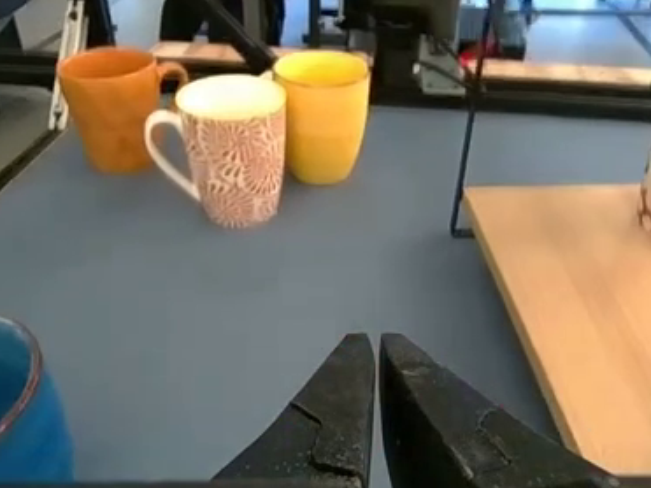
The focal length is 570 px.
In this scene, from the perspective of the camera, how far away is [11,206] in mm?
519

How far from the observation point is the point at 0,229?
490 mm

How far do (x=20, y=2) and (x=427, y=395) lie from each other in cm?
322.5

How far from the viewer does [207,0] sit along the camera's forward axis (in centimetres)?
67.5

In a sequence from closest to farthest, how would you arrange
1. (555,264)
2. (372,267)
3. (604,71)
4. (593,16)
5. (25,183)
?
(555,264)
(372,267)
(25,183)
(604,71)
(593,16)

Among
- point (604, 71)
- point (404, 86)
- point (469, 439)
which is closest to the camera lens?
point (469, 439)

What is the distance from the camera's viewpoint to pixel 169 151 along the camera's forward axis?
604 millimetres

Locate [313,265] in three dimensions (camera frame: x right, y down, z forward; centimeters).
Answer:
(-1.0, 1.8, 45.2)

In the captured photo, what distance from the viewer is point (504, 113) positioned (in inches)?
27.54

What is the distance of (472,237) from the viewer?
484mm

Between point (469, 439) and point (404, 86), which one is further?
point (404, 86)

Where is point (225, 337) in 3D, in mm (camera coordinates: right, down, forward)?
(-67, 64, 386)

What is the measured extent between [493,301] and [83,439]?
11.30 inches

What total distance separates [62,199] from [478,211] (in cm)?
37.0

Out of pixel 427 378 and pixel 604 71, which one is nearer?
pixel 427 378

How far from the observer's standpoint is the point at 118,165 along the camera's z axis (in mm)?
563

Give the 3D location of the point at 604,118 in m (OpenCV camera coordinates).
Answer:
(0.337, -0.151, 0.691)

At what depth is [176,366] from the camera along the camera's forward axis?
14.36 inches

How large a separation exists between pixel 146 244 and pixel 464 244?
262 millimetres

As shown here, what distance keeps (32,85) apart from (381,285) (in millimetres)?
578

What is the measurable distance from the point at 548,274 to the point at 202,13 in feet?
1.673

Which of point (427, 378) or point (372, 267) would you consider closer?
point (427, 378)

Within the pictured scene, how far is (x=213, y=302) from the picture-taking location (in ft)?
1.365
